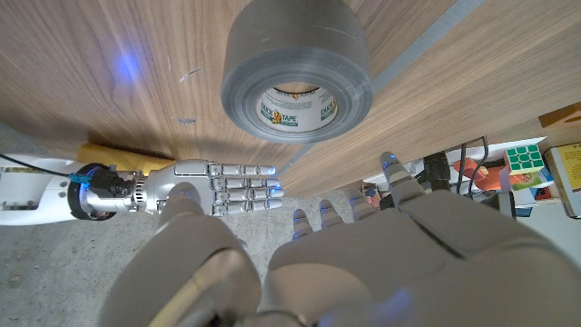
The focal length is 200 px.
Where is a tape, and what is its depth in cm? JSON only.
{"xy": [297, 42], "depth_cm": 13.2}
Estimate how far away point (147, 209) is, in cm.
30.9
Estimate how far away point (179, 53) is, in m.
0.192
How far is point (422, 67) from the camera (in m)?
0.208
